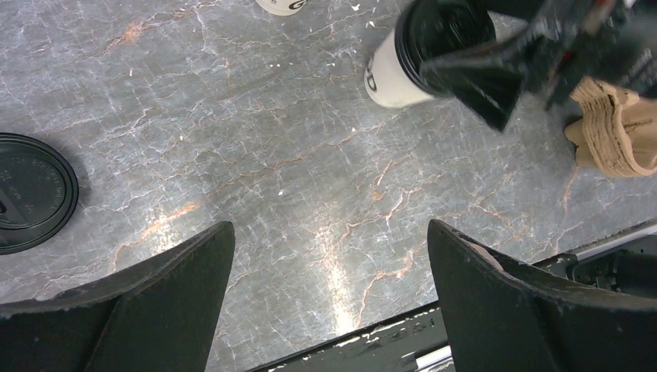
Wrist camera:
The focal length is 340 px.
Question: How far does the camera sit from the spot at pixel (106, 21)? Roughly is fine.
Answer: Roughly 30 centimeters from the viewpoint.

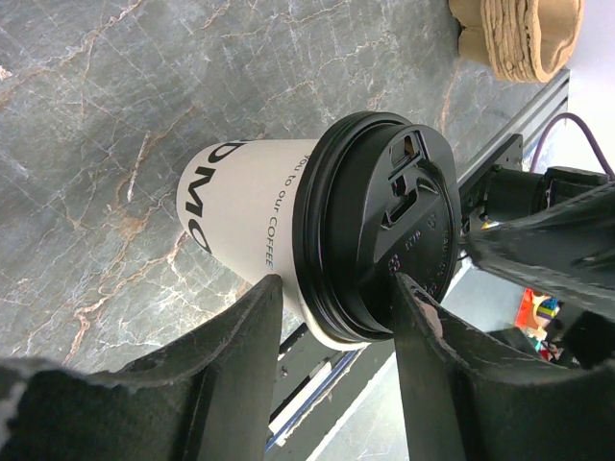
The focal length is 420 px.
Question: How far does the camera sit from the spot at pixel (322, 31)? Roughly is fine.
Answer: Roughly 26 centimeters from the viewpoint.

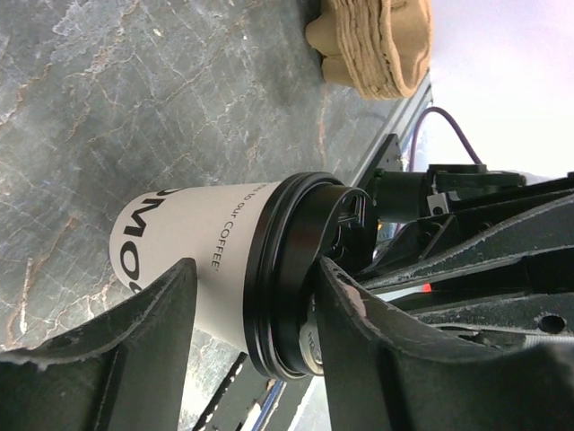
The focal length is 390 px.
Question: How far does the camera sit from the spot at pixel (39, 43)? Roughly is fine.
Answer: Roughly 16 centimeters from the viewpoint.

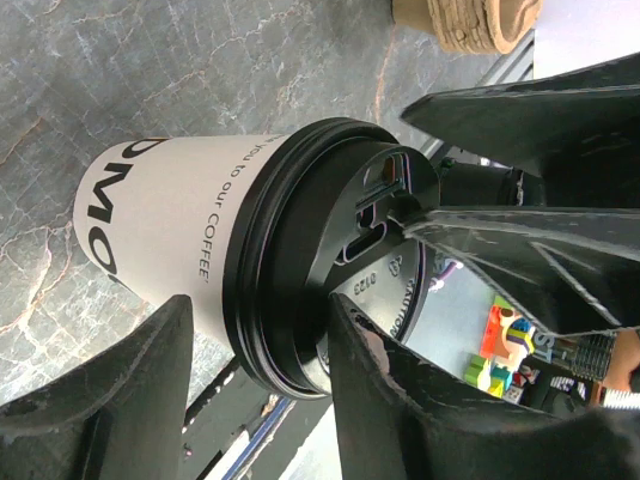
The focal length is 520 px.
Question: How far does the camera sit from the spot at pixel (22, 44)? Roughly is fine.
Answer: Roughly 17 centimeters from the viewpoint.

